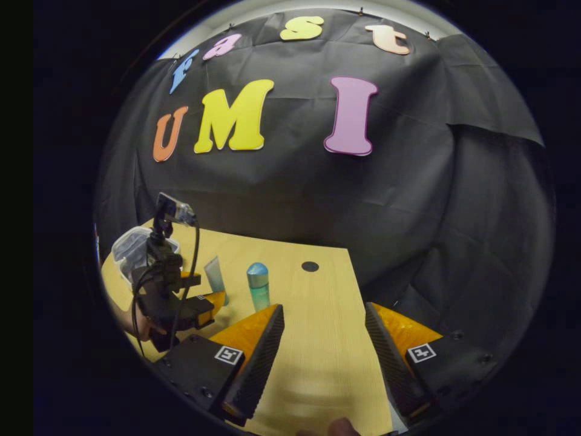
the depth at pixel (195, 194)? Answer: Its depth is about 805 mm.
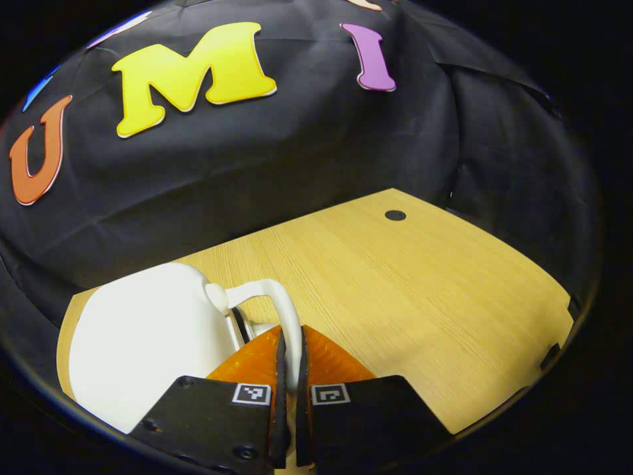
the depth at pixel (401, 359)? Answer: Its depth is about 213 mm.
